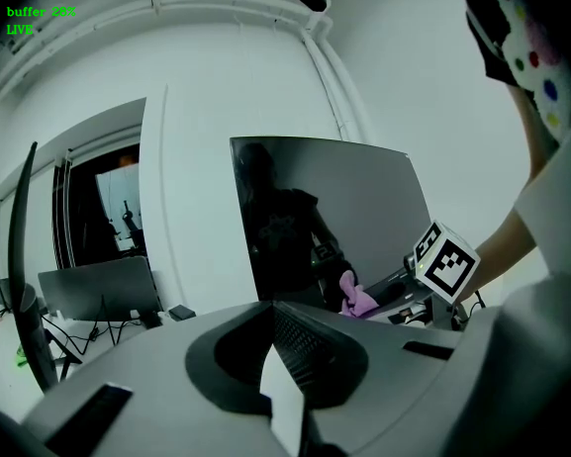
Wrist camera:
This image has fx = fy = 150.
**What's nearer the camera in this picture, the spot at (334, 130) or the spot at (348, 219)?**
the spot at (348, 219)

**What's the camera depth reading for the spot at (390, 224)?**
35.1cm

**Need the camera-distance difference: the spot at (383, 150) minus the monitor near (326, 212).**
10.7cm

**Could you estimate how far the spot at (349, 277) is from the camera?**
27.3cm

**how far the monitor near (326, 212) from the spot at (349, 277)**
13.6cm

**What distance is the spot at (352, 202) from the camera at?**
31.9cm

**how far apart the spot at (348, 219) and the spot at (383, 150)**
30.6cm

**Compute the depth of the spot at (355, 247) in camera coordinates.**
30.4cm

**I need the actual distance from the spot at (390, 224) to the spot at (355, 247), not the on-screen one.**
14.3cm

